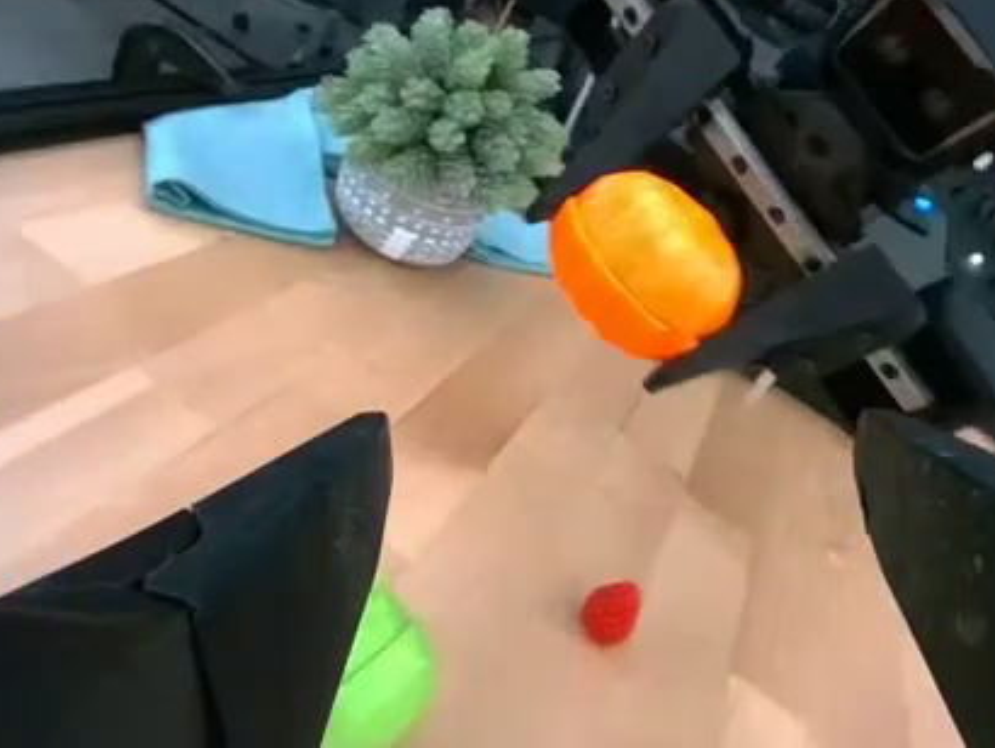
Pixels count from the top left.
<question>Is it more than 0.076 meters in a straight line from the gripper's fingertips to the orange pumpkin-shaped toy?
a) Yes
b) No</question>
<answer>a) Yes</answer>
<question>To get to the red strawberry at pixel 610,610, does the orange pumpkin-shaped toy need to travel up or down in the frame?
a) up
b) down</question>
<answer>b) down</answer>
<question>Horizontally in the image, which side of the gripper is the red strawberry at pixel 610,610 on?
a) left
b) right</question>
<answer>b) right</answer>
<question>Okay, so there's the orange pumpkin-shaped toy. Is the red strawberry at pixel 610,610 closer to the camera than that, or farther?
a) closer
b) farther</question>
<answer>b) farther</answer>
